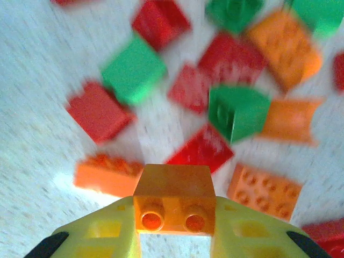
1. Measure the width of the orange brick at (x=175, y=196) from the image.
roughly 3.0 centimeters
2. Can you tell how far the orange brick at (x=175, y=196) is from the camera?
roughly 7.8 centimeters
